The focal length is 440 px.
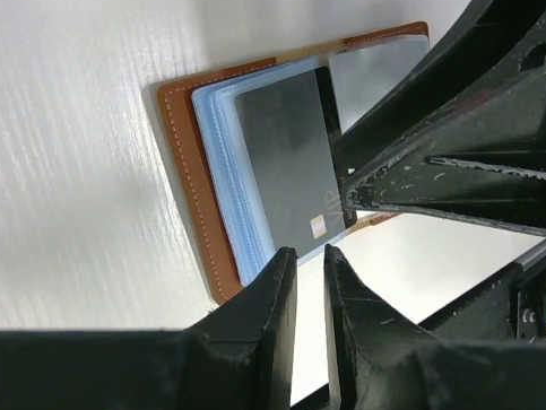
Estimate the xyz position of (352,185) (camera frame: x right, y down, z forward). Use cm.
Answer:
(3.0, -0.7, 16.2)

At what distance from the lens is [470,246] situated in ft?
1.093

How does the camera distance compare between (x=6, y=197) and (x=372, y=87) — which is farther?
(x=372, y=87)

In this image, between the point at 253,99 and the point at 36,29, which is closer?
the point at 36,29

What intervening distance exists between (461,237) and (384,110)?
0.616ft

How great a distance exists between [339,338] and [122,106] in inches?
5.07

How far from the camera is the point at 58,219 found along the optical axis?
0.543 ft

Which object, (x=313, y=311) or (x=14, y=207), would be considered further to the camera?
(x=313, y=311)

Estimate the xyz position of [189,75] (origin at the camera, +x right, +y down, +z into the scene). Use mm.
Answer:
(-34, -53, 182)

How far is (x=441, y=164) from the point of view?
5.97 inches

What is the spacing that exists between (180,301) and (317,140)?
9.8cm

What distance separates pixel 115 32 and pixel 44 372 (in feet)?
0.509

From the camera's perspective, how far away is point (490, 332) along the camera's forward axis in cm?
37.0

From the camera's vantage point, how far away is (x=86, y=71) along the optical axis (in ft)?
0.528

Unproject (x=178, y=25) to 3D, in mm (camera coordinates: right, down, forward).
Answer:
(-37, -71, 175)

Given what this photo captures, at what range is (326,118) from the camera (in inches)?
8.50

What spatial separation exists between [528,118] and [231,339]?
0.123 meters

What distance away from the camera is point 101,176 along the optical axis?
171 millimetres

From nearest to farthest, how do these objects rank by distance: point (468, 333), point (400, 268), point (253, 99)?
point (253, 99)
point (400, 268)
point (468, 333)

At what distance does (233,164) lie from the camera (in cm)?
19.2

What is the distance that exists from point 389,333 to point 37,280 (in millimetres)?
139

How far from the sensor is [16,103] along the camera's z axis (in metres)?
0.151

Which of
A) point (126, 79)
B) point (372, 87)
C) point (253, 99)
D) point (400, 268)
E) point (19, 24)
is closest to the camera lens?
point (19, 24)
